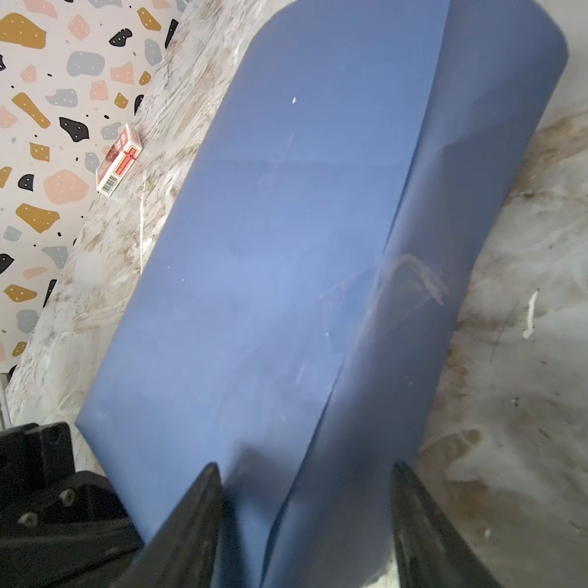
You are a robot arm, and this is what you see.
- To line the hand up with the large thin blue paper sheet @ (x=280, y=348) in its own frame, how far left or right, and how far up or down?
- Left 0.7 centimetres, up 2.8 centimetres
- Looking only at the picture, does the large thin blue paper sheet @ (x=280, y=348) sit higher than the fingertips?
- Yes
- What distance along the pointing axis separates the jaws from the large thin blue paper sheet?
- 2.0 centimetres
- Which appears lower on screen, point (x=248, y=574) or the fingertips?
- Point (x=248, y=574)
